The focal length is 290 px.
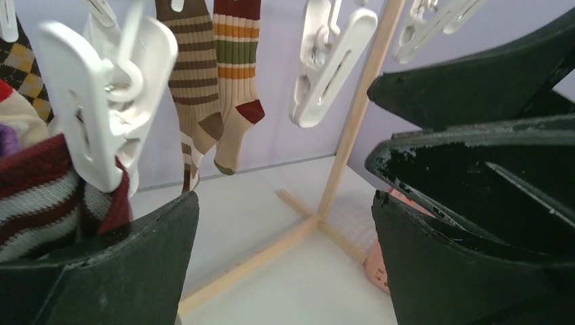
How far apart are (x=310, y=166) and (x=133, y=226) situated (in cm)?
84.0

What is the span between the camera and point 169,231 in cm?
11.1

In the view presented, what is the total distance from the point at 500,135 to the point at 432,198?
2.6 cm

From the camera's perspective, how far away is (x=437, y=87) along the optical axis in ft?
0.469

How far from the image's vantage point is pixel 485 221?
88mm

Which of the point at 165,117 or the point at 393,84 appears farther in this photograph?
the point at 165,117

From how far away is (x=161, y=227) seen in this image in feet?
0.345

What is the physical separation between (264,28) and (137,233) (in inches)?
25.31

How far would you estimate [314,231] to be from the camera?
0.689 meters

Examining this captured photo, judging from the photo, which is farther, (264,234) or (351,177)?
(351,177)

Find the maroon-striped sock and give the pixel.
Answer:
(41, 196)

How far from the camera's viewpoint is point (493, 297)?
2.46 inches

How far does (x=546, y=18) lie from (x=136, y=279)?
0.779m

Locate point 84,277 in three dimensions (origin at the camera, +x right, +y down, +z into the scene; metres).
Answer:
(-0.046, 0.026, 0.066)

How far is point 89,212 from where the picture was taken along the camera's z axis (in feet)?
0.319

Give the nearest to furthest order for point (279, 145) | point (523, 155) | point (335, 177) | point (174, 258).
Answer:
point (523, 155)
point (174, 258)
point (335, 177)
point (279, 145)

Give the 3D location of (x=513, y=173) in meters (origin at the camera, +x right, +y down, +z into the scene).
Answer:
(0.063, 0.003, 0.081)

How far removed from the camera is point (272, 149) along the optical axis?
2.791 feet
